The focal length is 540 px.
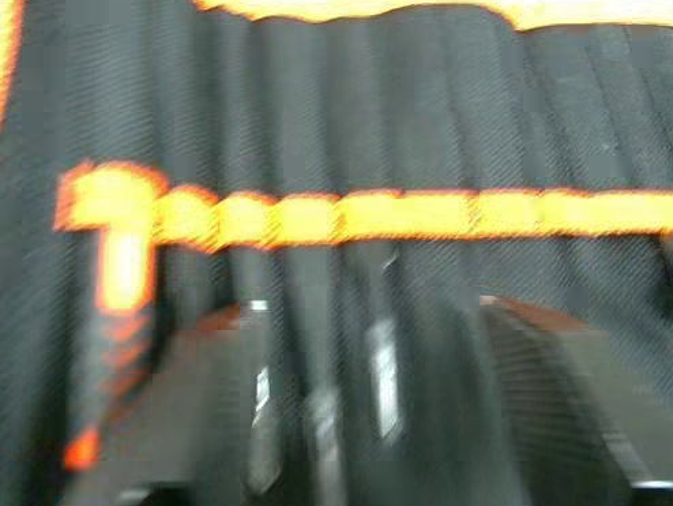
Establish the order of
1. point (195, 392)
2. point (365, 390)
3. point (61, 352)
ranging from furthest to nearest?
point (365, 390) → point (61, 352) → point (195, 392)

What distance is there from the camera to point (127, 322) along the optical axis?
3.71 inches

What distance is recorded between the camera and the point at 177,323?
103mm

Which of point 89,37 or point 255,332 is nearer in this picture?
point 255,332

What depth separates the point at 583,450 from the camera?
6.3 cm

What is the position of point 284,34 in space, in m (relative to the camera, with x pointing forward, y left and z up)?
(0.144, 0.014, 0.058)

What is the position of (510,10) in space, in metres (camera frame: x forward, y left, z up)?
(0.161, -0.052, 0.072)

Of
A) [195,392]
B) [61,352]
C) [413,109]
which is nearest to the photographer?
[195,392]

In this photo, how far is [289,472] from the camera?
0.103 m

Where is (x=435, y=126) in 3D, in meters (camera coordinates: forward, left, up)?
(0.138, -0.025, 0.032)

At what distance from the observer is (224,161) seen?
12.1cm

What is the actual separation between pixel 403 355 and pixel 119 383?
0.186 feet

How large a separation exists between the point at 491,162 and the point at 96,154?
0.091 m

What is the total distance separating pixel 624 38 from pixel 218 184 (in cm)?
13.0

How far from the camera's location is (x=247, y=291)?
112 mm

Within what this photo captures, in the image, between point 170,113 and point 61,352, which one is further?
point 170,113

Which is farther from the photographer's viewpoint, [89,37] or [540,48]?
[540,48]

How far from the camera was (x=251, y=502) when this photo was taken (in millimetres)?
100

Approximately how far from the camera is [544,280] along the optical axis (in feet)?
0.412

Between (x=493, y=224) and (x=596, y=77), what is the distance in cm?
6.3

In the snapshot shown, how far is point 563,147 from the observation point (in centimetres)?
14.0

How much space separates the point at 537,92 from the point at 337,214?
6.9 centimetres

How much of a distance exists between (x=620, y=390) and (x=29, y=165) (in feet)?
0.332
